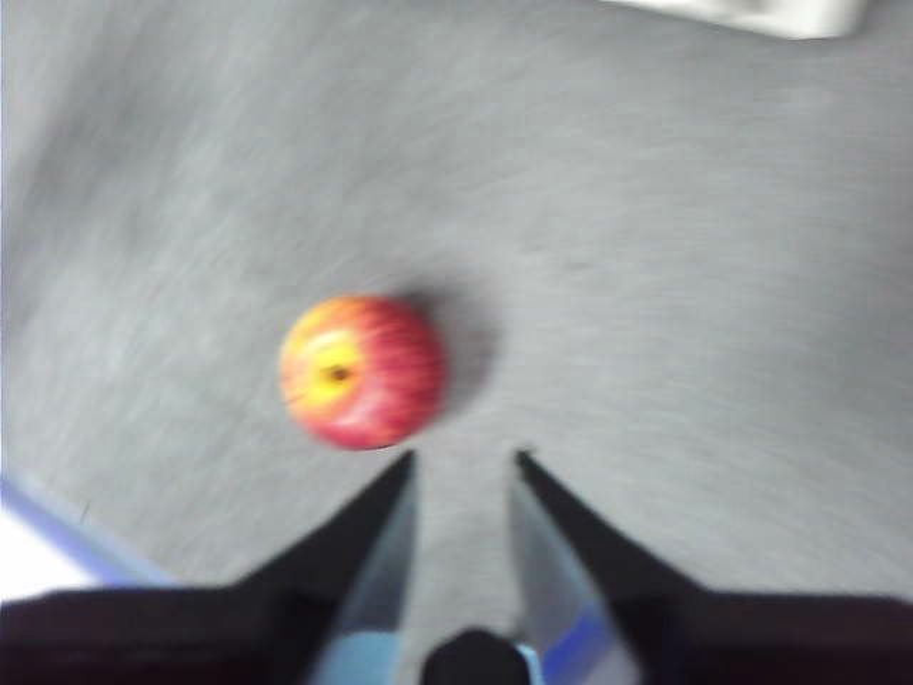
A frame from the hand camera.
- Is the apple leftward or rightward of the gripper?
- Left.
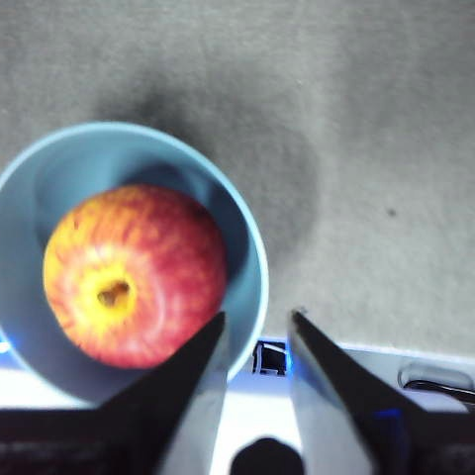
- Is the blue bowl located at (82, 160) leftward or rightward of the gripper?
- Left.
